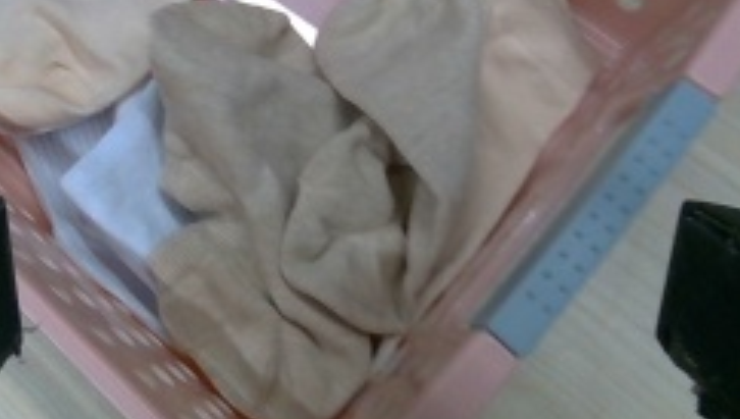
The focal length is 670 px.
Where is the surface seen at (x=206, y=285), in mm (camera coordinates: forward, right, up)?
(198, -50, -23)

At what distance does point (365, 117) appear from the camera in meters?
0.210

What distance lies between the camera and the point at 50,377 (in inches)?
8.49

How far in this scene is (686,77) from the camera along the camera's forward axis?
168 mm

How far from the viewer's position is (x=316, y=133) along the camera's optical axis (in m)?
0.214

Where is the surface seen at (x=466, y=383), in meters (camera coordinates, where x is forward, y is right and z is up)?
(0.148, 0.020, -0.037)

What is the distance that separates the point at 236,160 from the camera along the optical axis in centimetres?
19.3

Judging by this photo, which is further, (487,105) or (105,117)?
(487,105)

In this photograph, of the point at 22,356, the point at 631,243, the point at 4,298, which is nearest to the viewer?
the point at 4,298

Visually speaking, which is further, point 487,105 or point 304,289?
point 487,105

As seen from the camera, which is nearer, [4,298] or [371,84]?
[4,298]

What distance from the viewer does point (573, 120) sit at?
244 millimetres

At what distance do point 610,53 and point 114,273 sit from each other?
19.3cm

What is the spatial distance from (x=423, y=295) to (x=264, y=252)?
0.172ft

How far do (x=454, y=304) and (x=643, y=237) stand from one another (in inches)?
3.55

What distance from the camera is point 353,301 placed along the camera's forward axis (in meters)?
0.208

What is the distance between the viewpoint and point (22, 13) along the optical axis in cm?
21.9

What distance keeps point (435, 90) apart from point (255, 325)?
0.090m

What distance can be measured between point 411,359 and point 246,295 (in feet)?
0.176

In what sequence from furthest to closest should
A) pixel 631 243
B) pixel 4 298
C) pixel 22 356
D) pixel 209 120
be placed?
pixel 631 243
pixel 22 356
pixel 209 120
pixel 4 298

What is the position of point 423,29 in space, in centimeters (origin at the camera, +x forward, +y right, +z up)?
(22.1, 1.7, 6.0)

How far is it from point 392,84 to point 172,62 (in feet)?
0.223

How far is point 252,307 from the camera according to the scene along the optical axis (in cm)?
20.4
